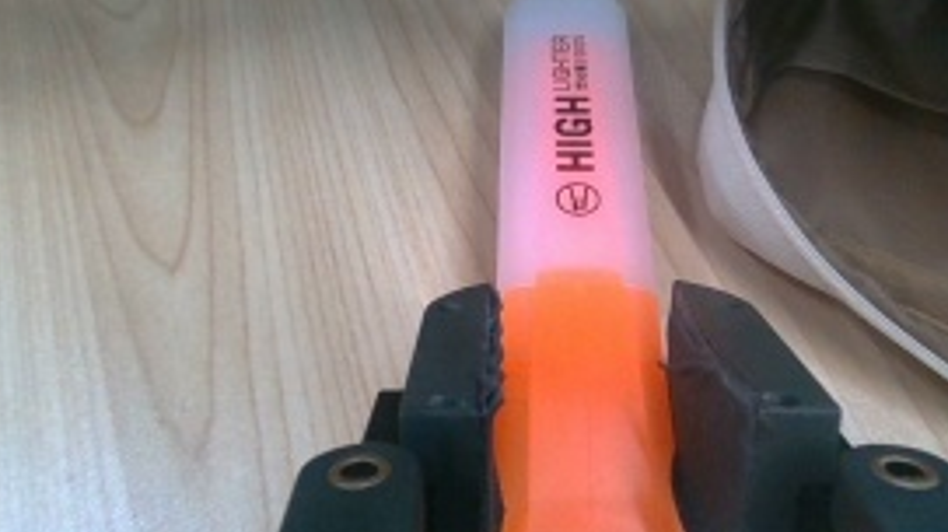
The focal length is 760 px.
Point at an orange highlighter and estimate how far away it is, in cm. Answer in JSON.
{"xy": [592, 530], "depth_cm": 8.2}
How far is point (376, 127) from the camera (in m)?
0.165
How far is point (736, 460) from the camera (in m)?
0.070
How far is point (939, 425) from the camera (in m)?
0.128
